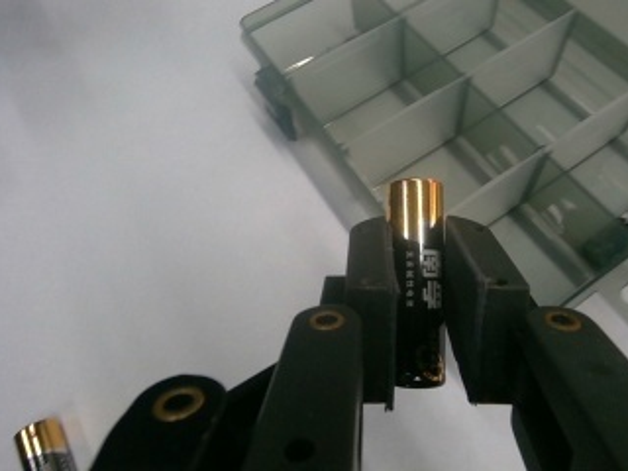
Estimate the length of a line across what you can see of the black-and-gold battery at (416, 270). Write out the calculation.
Actual size ~ 4.8 cm
Opposite edges: (416, 179), (416, 387)
Size in the image = 387 - 179 = 208 px
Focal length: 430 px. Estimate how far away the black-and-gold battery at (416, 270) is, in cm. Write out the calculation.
Depth = focal length * actual size / size in the image = 430 * 4.8 / 208 = 9.9 cm
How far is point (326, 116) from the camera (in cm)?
22.3
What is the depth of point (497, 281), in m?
0.07
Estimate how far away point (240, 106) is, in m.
0.24
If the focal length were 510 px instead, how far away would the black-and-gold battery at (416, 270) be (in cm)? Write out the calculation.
Depth = focal length * actual size / size in the image = 510 * 4.8 / 208 = 11.8 cm
